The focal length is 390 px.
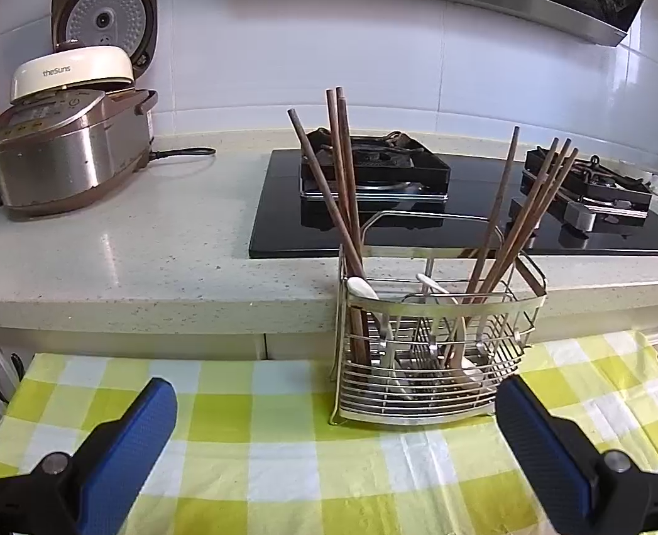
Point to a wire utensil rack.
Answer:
[432,356]

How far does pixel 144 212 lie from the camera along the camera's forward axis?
1.660ft

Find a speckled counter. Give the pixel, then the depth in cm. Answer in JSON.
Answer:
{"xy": [87, 262], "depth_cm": 38.2}

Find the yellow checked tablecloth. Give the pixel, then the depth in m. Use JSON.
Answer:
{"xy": [288, 520], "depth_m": 0.246}

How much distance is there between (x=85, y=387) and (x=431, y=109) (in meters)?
0.861

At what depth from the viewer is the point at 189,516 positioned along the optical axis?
0.788 feet

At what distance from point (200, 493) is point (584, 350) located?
1.503 feet

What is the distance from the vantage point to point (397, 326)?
0.852 feet

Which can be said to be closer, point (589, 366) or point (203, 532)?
point (203, 532)

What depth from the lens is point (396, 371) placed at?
294mm

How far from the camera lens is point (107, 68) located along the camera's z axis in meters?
0.472

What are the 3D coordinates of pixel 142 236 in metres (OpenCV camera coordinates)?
(-0.230, -0.039, 0.439)

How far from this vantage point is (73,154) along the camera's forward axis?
0.461 meters

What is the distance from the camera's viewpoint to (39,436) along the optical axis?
0.903ft

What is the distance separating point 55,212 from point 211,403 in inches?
16.52

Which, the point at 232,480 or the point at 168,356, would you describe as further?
the point at 168,356

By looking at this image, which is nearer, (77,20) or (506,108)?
(77,20)

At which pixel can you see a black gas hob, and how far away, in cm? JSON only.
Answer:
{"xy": [464, 206], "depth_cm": 53.4}

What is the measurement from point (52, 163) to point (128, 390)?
356mm

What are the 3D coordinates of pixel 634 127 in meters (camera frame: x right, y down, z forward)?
(0.939, -0.436, 0.864)

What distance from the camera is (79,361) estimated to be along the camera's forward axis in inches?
14.56
